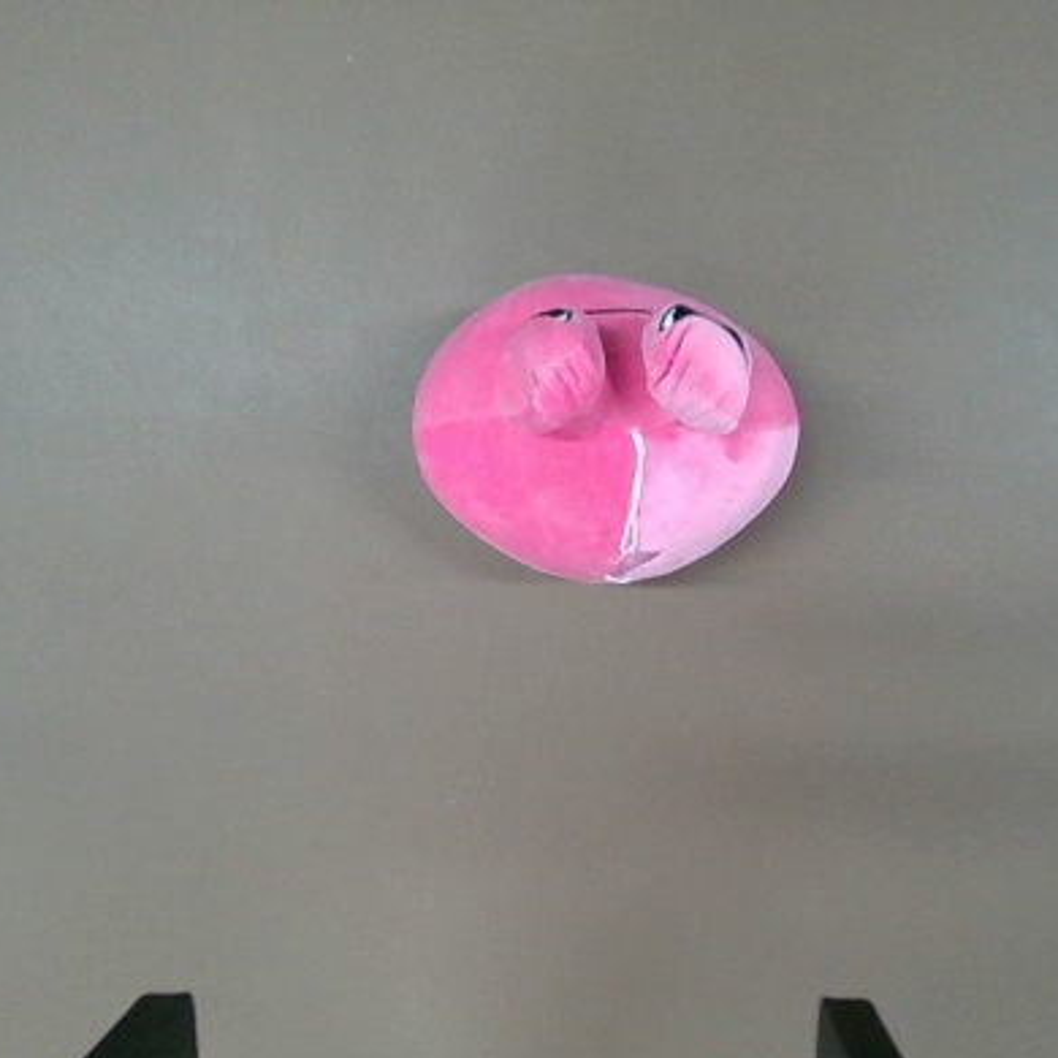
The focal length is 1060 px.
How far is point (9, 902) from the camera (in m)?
0.67
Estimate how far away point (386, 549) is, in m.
0.62
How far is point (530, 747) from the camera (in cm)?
64.1
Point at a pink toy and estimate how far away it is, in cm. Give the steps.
Pixel: (603, 427)
Endpoints: (455, 329), (744, 522)
Apparent size = √((744 − 455)² + (522 − 329)²) = 348 px
True size ≈ 16.9 cm
Distance from the camera = focal length × true size / apparent size = 1060 × 16.9 / 348 = 51.5 cm
